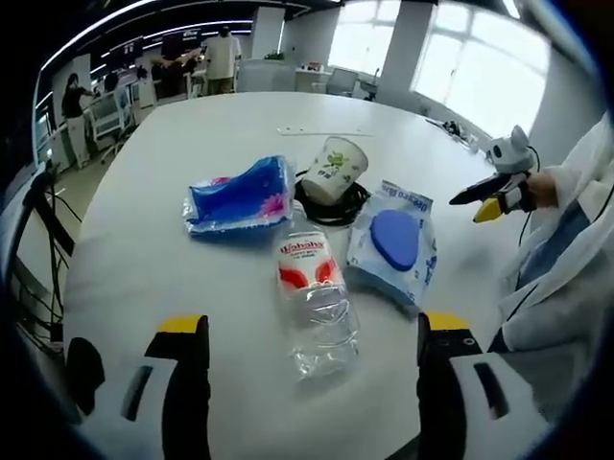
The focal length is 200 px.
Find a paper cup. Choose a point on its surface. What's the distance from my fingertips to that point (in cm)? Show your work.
Where the fingertips would meet: pixel (309, 305), depth ≈ 12.4 cm
Paper cup: pixel (342, 160), depth ≈ 25.0 cm
Forward = object depth - fingertip depth = 25.0 - 12.4 = 12.6 cm
Right of the fingertips ≈ 3.9 cm
Down from the fingertips ≈ -13.7 cm
Distance = √(forward² + right² + down²) = √(12.6² + 3.9² + (-13.7)²) = 19.0 cm
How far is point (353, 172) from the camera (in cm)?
26.0
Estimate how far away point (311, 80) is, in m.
2.825
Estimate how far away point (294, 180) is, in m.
0.228
